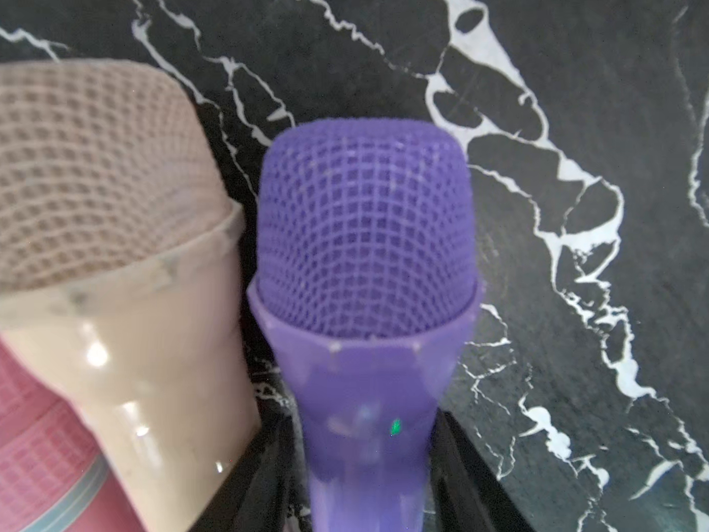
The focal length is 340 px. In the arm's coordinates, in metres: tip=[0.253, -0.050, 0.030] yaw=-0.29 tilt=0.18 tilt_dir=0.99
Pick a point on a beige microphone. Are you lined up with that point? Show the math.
Beige microphone: at (92, 221)
Where the gripper would land: (360, 379)
Offset right in the picture ≈ -0.045 m
Offset up in the picture ≈ 0.062 m
Picture right, in the arm's axes = (cos(yaw), sin(yaw)) = (cos(-0.29), sin(-0.29)) = (0.958, -0.286)
Picture up, in the arm's axes = (-sin(yaw), cos(yaw)) = (0.286, 0.958)
Move = offset right × picture right + offset up × picture up = -0.045 × (0.958, -0.286) + 0.062 × (0.286, 0.958) = (-0.025, 0.072) m
New position = tip + move = (0.253, -0.050) + (-0.025, 0.072) = (0.228, 0.022) m
Distance to move = √((-0.025)² + 0.072²) = 0.076 m
Lined up (within 0.02 m)? 0.076 ≥ 0.02, so no
